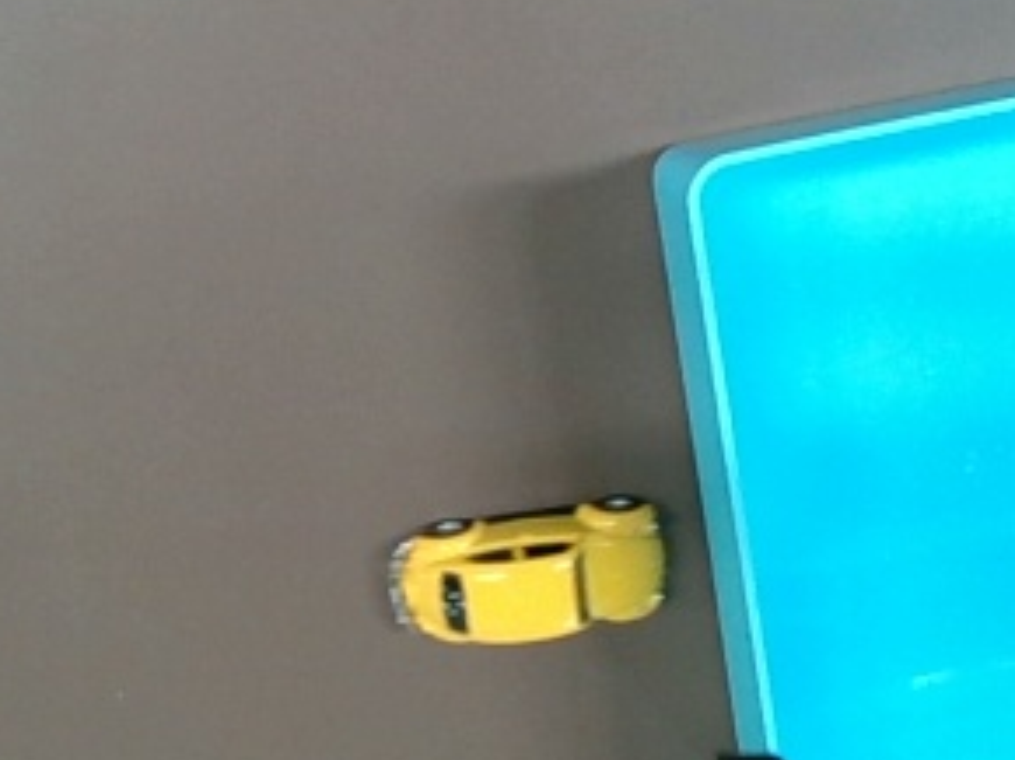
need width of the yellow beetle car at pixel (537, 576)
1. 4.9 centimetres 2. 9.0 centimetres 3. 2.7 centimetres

1

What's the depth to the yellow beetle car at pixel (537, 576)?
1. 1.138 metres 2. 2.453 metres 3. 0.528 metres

3

